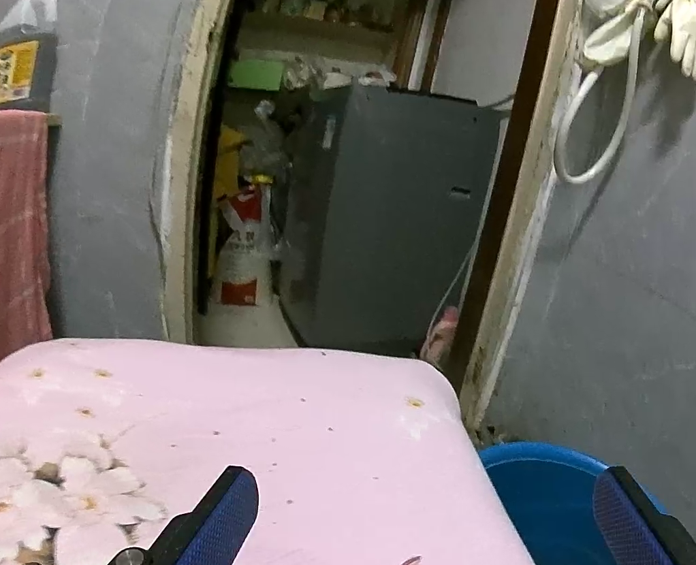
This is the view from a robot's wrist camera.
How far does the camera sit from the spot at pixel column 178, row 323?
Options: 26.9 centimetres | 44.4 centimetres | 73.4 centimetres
73.4 centimetres
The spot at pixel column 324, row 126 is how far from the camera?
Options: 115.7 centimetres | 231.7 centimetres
115.7 centimetres
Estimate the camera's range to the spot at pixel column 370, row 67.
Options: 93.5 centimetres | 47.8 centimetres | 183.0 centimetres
183.0 centimetres
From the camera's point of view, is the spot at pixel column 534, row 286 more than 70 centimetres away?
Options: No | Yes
Yes
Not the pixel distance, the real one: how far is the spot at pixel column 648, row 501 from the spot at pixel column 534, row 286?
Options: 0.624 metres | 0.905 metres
0.905 metres
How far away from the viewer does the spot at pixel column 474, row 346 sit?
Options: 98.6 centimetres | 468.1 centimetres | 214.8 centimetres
98.6 centimetres
